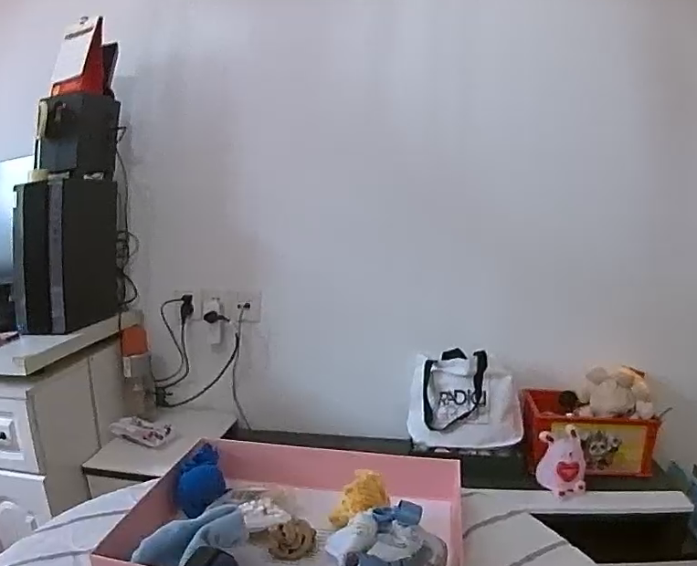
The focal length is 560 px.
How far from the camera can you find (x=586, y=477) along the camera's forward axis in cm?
126.0

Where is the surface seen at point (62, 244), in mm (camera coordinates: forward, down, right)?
(1277, -126, -716)

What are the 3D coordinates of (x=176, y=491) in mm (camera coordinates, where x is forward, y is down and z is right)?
(513, 195, -178)

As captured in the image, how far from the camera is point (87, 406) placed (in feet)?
4.318

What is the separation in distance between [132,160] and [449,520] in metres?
1.439

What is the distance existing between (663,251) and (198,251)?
1298 millimetres

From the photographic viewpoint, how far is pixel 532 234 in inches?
56.57

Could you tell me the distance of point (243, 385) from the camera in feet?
5.211

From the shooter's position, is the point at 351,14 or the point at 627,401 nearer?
the point at 627,401

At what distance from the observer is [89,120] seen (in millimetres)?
1357

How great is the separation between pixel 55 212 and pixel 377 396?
1004 millimetres

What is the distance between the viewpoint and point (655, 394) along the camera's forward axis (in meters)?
1.430

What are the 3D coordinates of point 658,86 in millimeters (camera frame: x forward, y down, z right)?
(1341, -594, 816)

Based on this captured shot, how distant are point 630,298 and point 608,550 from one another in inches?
27.20

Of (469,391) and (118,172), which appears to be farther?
(118,172)

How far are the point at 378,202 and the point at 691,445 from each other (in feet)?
3.886

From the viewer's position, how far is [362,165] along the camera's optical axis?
4.861ft

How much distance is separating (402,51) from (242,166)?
524 millimetres

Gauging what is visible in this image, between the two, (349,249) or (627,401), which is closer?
(627,401)

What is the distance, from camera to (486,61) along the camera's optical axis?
140.8 centimetres

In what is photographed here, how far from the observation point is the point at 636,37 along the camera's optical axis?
133.7 centimetres
